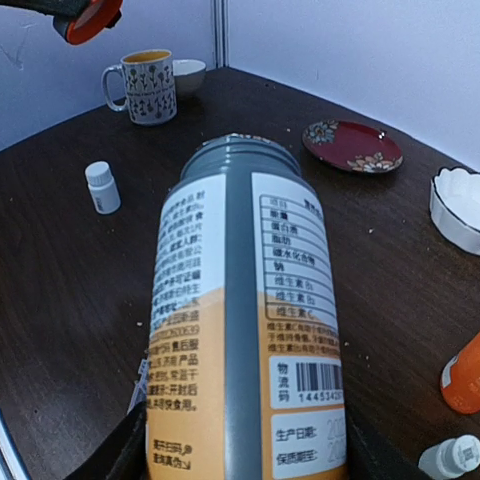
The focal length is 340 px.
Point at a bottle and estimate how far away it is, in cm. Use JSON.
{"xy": [245, 395], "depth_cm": 6.1}
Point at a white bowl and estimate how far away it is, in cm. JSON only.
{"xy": [191, 74], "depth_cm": 58.9}
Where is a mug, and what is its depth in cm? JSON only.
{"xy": [145, 70], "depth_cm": 48.0}
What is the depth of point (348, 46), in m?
0.576
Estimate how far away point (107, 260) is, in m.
0.341
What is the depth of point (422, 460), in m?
0.188
